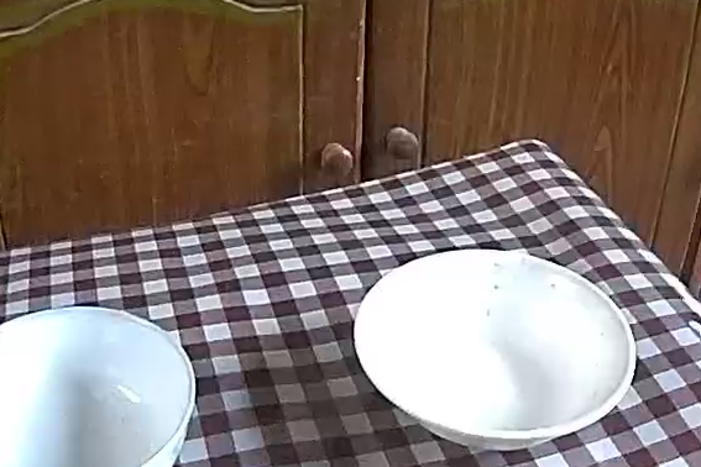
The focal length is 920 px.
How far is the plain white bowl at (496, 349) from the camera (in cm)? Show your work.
Real span ≈ 15.2 cm
Edges: (356, 349), (634, 349)
Span in the image = 634 − 356 = 278 px
Distance from the camera = focal length × real span ÷ span in the image = 920 × 15.2 ÷ 278 = 50.3 cm
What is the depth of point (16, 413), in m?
0.451
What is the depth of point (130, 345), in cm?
46.7
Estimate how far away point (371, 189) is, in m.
0.728
